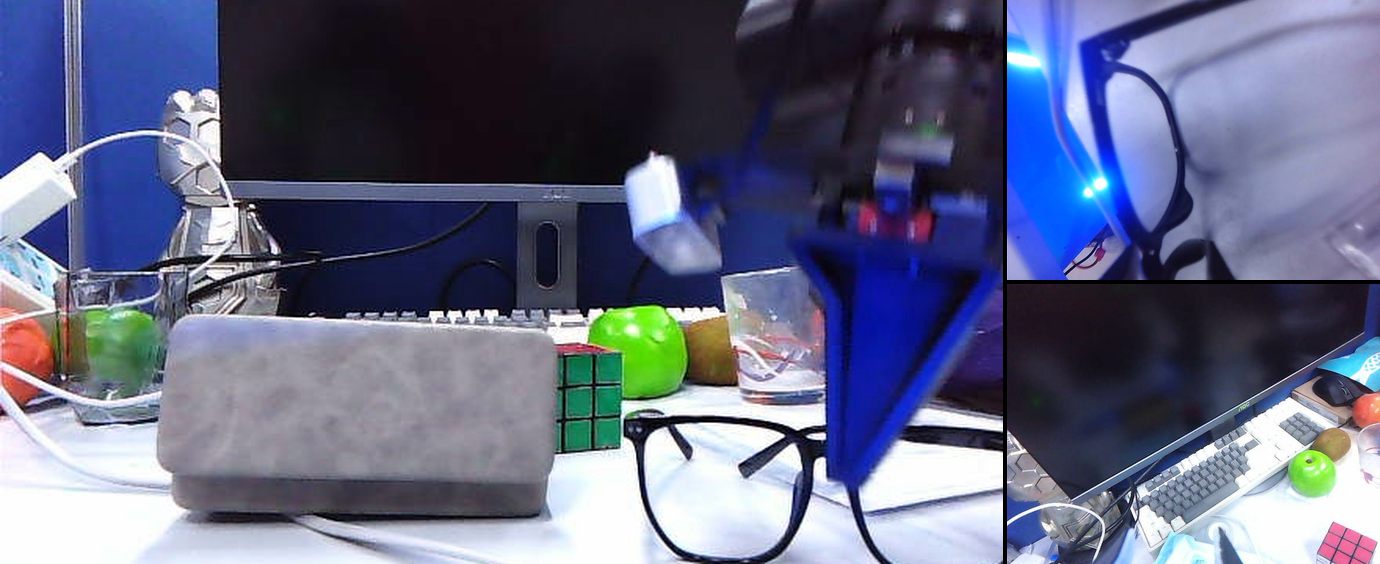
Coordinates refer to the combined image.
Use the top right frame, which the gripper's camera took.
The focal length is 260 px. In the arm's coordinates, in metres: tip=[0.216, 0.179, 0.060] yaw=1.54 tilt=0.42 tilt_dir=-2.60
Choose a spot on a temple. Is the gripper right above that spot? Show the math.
Temple: pixel (1177, 14)
Spot straight below the gripper: (1197, 200)
Offset right in the image ≈ -0.010 m
Offset up in the image ≈ 0.085 m
Image right, in the arm's axes = (cos(yaw), sin(yaw)) = (cos(1.54), sin(1.54)) = (0.031, 1.000)
Image up, in the arm's axes = (-sin(yaw), cos(yaw)) = (-1.000, 0.031)
Move = offset right · image right + offset up · image up = -0.010 · (0.031, 1.000) + 0.085 · (-1.000, 0.031) = (-0.085, -0.007) m
Target = tip + move = (0.216, 0.179) + (-0.085, -0.007) = (0.131, 0.172) m
Distance to move = √((-0.085)² + (-0.007)²) = 0.085 m
Lined up (within 0.02 m)? 0.085 ≥ 0.02, so no
